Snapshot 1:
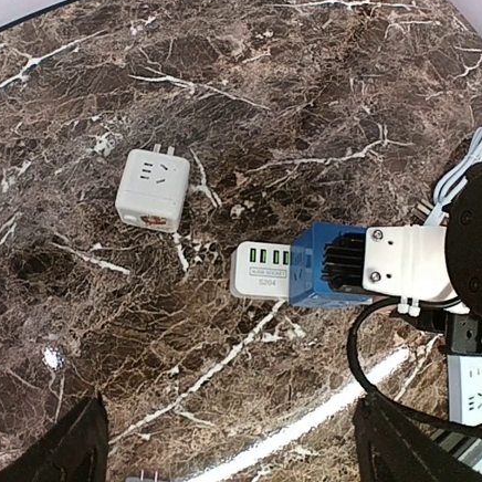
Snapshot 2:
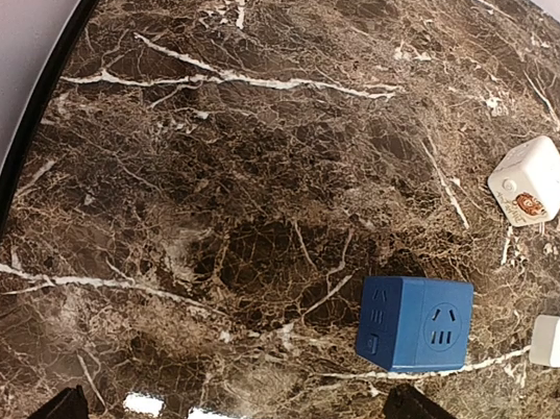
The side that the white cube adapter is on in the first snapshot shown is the left.
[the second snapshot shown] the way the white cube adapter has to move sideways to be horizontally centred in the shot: left.
